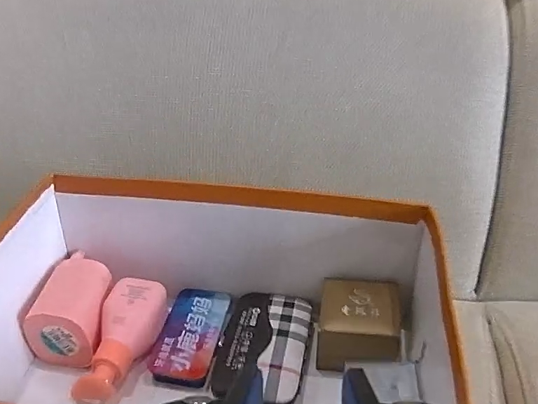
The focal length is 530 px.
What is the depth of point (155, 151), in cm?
47.0
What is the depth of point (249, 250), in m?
0.397
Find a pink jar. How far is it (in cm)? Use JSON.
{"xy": [66, 313], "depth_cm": 34.8}
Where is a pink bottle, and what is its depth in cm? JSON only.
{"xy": [125, 327], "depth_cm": 36.2}
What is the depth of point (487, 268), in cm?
49.9
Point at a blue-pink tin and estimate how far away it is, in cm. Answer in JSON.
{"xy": [192, 338], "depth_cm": 38.6}
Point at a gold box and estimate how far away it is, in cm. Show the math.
Pixel: (360, 320)
Opposite edges: (317, 324), (402, 327)
Size in pixels = √((402 - 317)² + (327 - 324)²) = 85 px
Real size ≈ 6.0 cm
Depth = focal length × real size / size in pixels = 530 × 6.0 / 85 = 37.4 cm
